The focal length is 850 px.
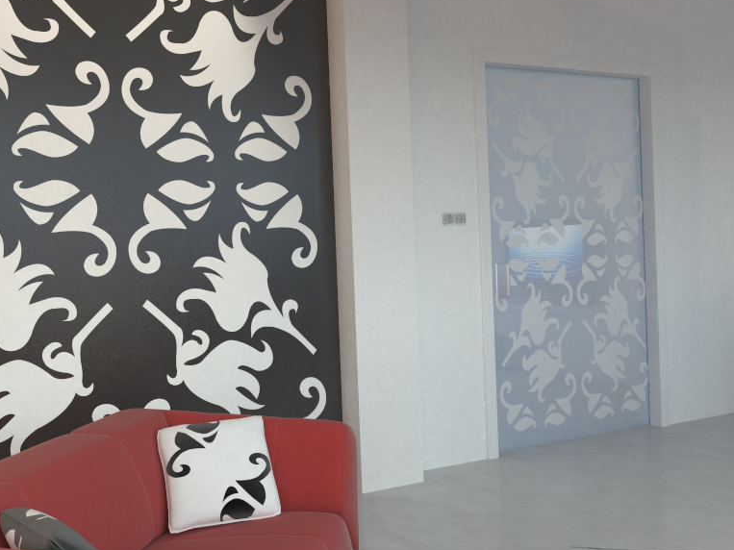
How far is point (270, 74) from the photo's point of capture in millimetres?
4610

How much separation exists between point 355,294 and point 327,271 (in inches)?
9.6

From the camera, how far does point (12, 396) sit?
398 centimetres

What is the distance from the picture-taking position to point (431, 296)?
5.13 meters

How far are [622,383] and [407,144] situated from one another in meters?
2.49

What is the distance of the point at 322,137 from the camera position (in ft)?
15.6

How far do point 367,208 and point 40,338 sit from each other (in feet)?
5.94

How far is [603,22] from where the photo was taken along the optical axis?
5796 mm

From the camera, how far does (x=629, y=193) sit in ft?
19.9

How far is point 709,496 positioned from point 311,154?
276 cm

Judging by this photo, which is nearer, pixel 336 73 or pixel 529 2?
pixel 336 73

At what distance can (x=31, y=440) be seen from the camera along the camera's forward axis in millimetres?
4028

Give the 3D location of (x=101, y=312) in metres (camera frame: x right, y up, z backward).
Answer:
(-1.31, -0.19, -4.18)

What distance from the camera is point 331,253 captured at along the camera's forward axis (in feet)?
15.7

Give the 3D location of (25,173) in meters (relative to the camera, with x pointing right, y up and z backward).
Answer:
(-1.62, 0.48, -4.00)

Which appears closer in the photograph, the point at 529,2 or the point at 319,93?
the point at 319,93

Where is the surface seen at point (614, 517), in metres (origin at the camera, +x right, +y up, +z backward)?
(1.19, -1.17, -4.14)

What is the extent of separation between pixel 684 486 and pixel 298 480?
246cm

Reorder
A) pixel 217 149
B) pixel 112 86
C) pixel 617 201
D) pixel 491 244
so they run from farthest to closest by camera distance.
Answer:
pixel 617 201, pixel 491 244, pixel 217 149, pixel 112 86

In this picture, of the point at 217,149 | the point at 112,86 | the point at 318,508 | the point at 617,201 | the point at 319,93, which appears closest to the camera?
the point at 318,508

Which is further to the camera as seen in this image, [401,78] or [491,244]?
[491,244]

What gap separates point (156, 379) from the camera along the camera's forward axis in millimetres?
4318

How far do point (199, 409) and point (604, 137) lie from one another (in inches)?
132
